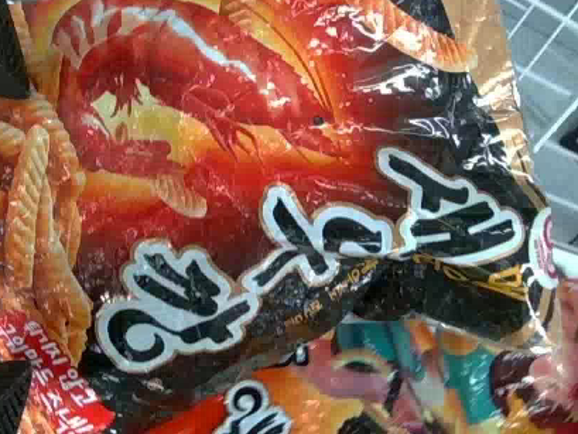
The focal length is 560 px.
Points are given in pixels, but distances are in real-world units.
As the crow flies, point column 375, row 352 to point column 183, row 423 is 8 cm.
The distance from point column 368, row 382 to point column 434, row 420 is 3 cm.
Of the two, point column 202, row 373 and point column 434, row 420, the farther is point column 434, row 420.
